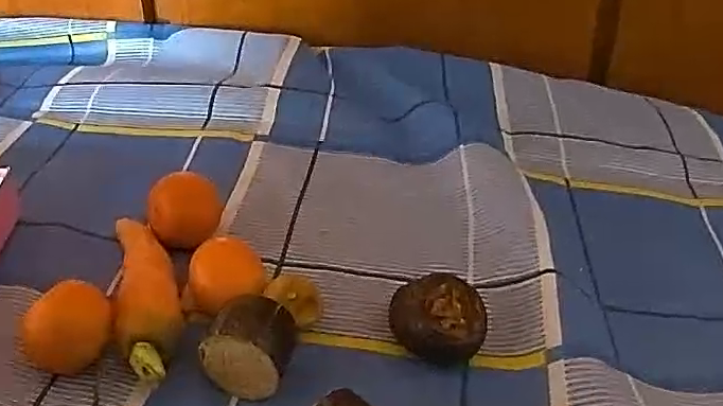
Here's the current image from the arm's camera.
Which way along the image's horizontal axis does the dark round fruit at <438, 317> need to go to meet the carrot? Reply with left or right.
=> left
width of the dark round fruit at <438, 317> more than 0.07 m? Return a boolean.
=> false
